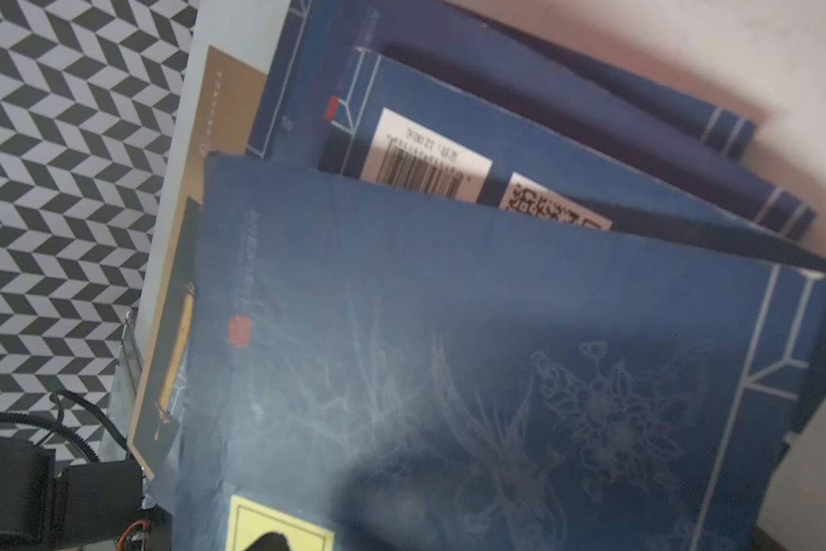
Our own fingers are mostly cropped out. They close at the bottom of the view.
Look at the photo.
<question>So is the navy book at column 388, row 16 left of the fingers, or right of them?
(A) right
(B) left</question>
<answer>B</answer>
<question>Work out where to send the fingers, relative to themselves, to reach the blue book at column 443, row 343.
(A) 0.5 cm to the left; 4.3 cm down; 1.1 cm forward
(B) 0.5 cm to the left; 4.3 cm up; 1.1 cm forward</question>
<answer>B</answer>
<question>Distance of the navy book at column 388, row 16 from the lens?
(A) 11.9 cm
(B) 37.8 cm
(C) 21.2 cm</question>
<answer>A</answer>
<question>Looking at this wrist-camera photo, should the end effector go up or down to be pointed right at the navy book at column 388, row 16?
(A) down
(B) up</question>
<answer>B</answer>
